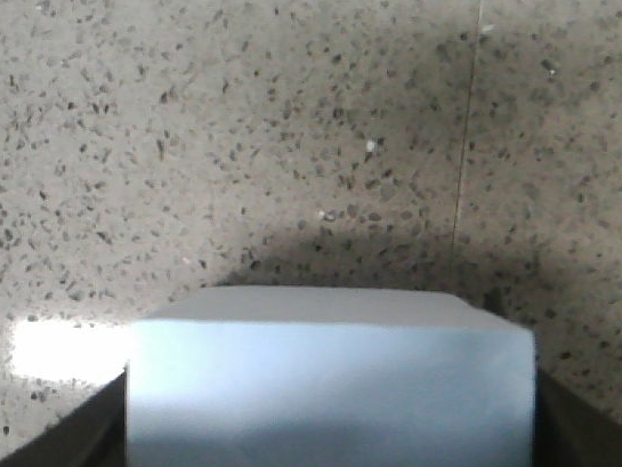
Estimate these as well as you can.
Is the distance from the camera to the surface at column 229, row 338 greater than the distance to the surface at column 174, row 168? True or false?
false

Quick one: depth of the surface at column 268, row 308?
It's about 9.6cm away.

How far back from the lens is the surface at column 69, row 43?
Roughly 14.1cm from the viewpoint.

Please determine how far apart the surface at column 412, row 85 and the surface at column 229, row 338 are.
It comes to 8.8cm.

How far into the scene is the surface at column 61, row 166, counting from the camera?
That's 14.1cm.

